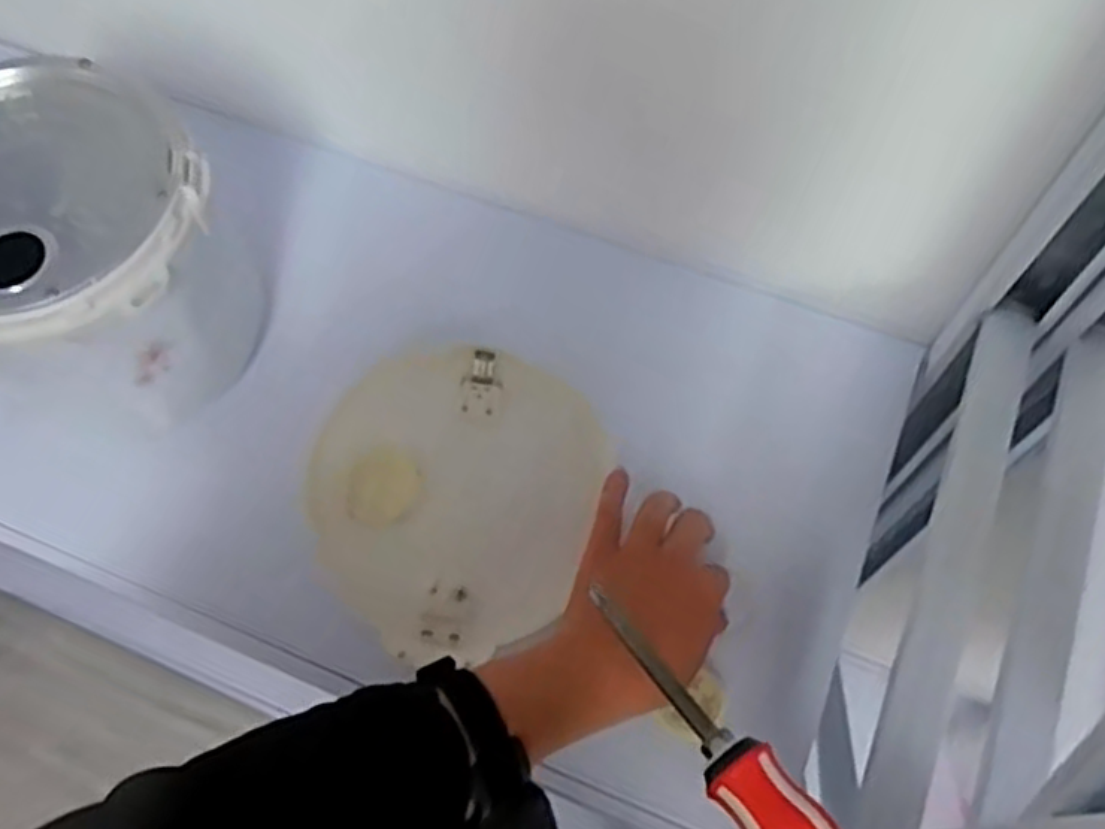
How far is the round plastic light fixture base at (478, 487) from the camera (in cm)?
64.6
